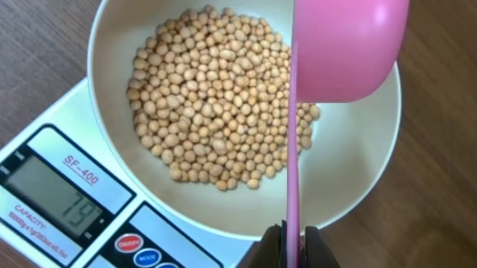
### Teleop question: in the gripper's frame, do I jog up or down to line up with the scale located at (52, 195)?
down

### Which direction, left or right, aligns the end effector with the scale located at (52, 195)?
left

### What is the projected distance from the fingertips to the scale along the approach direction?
about 10.1 cm

